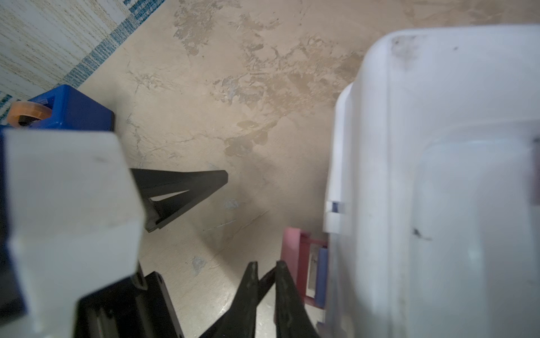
camera to the point at (270, 27) distance pls
A) 0.09 m B) 0.29 m C) 0.05 m D) 0.16 m
B
Is the point at (195, 238) located more distant from the camera compared to the point at (172, 209)?
A) Yes B) No
A
If I'm looking through this camera, how far away is the point at (350, 88)?
A) 0.43 m B) 0.14 m C) 0.08 m D) 0.25 m
B
Tell me the distance between the camera and the point at (52, 48).
A) 0.34 m B) 0.17 m
A
